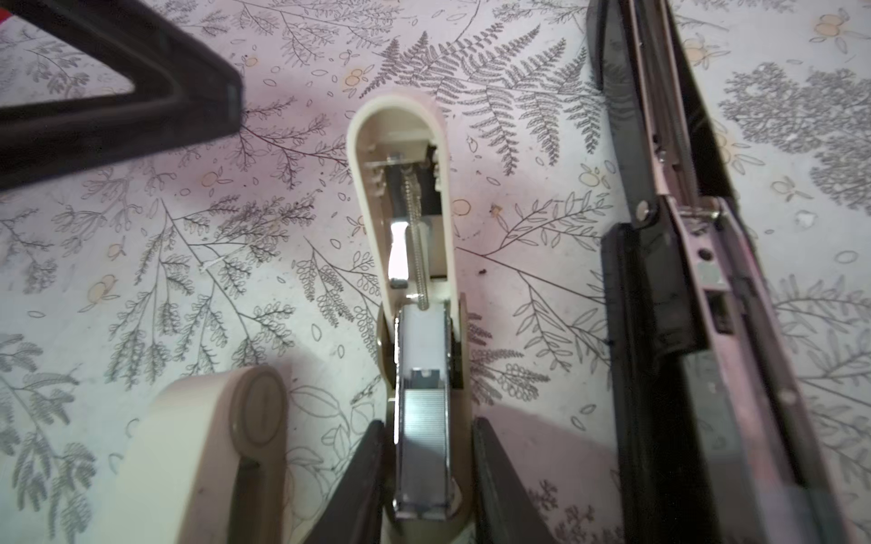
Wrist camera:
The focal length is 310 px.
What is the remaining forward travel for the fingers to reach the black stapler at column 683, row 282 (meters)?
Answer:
0.008 m
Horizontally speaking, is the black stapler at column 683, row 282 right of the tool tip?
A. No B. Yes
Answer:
B. Yes
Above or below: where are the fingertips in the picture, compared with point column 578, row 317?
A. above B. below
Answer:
B. below
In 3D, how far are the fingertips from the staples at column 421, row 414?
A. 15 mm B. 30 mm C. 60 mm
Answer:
A. 15 mm
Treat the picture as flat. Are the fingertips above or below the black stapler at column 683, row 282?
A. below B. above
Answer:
A. below
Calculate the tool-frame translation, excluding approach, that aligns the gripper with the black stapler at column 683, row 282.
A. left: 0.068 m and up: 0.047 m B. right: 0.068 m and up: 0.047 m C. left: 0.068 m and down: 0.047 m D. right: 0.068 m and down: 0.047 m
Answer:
B. right: 0.068 m and up: 0.047 m
